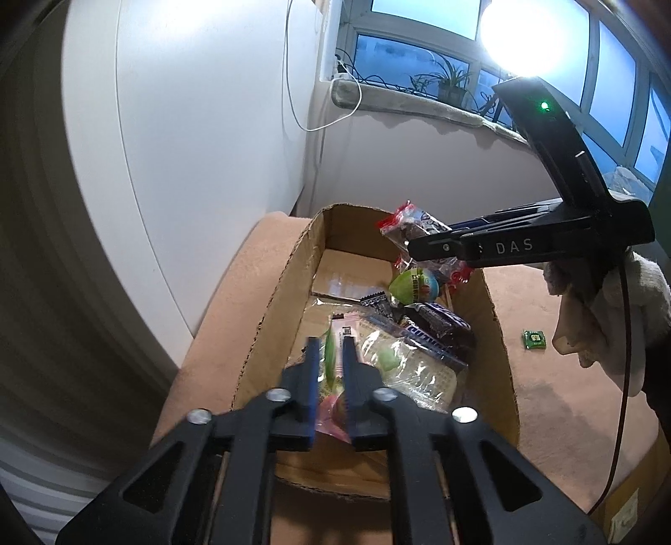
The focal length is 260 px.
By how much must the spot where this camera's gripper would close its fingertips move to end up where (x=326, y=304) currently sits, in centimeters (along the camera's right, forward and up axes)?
(-0.3, 11.9, 1.0)

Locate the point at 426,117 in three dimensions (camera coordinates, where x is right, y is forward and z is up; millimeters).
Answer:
(259, 564, 435)

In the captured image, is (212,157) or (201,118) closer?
(201,118)

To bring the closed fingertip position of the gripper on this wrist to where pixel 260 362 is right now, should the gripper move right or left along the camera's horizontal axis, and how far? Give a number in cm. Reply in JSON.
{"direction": "left", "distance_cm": 4.3}

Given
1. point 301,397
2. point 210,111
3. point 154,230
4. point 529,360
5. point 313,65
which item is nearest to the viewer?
point 301,397

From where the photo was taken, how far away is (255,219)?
36.8 cm

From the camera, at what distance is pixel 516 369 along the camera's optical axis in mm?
214

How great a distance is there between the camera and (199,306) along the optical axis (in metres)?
0.23

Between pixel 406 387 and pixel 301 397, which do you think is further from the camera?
pixel 406 387

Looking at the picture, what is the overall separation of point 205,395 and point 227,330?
2.67 inches

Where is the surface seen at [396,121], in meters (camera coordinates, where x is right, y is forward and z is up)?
(0.178, 0.587, 0.423)

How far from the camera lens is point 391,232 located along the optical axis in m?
0.20

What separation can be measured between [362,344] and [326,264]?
0.435 feet

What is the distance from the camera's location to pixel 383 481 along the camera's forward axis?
13.4 cm

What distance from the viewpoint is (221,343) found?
21.5cm

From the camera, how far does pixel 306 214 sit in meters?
0.83

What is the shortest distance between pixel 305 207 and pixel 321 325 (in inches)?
25.19

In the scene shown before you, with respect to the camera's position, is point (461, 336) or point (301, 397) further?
point (461, 336)

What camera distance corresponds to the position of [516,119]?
91 mm

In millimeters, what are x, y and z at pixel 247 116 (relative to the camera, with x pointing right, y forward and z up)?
(-97, 248, 189)

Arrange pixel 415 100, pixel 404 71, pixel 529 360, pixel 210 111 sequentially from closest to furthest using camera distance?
pixel 210 111
pixel 529 360
pixel 415 100
pixel 404 71

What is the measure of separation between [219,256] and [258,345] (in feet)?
0.51

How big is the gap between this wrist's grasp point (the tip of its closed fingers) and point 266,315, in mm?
51

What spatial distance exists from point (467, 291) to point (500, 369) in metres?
0.10

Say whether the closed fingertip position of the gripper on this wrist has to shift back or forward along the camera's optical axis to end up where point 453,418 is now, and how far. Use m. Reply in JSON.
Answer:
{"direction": "back", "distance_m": 0.067}

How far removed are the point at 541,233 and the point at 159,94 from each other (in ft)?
0.75

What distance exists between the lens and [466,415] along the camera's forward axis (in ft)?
0.21
